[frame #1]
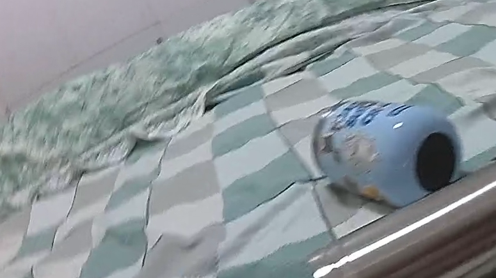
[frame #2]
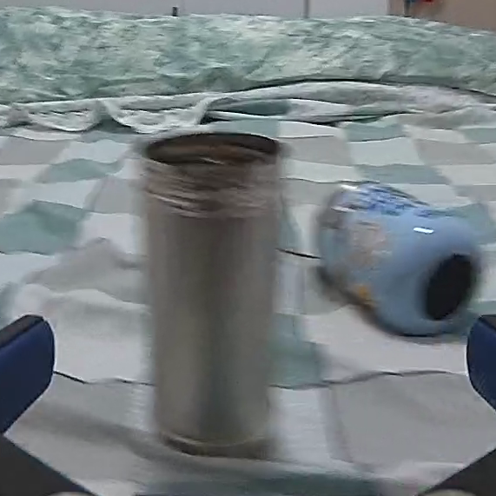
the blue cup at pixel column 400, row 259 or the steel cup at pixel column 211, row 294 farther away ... The blue cup
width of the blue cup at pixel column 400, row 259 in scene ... 8.1 cm
